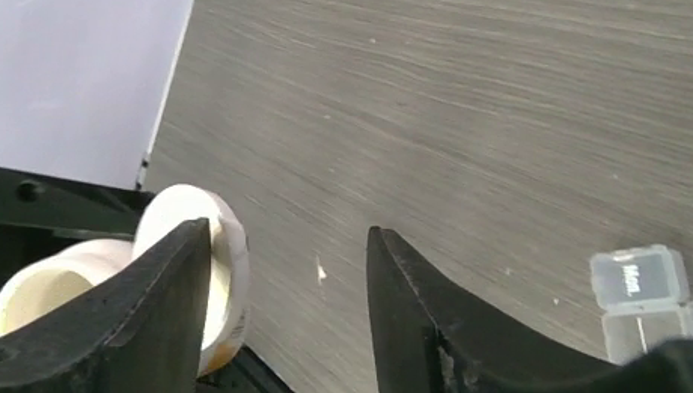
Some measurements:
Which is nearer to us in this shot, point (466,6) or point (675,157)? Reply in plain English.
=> Looking at point (466,6) and point (675,157), the camera sits closer to point (675,157).
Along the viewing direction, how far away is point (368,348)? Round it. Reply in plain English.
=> The distance between the lens and point (368,348) is 19 in.
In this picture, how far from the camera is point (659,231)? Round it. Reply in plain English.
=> The estimated depth of point (659,231) from the camera is 14 in.
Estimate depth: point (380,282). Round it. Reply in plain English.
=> Along the camera's viewing axis, point (380,282) is 5 in out.
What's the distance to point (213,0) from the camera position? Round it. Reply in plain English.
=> The distance from the camera to point (213,0) is 27 in.
